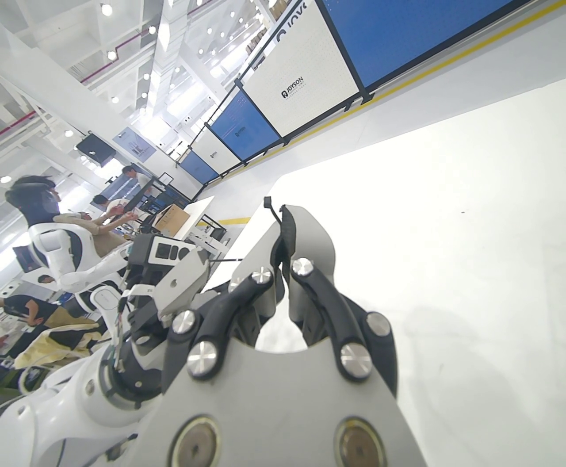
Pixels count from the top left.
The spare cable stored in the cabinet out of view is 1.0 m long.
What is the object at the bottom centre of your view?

It's a grey and black robot gripper.

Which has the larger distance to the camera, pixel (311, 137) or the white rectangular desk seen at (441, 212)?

Pixel (311, 137).

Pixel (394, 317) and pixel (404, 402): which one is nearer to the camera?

Pixel (404, 402).

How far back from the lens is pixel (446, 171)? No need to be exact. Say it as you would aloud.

Thirty centimetres.

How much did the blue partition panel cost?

I can't tell its cost from the picture.

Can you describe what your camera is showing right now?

A grey and black gripper reaches over a white surface in a bright industrial hall, with a white robot arm and several people on the left and blue and white partition panels in the background.

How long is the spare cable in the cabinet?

The spare cable is 1.0 m long.

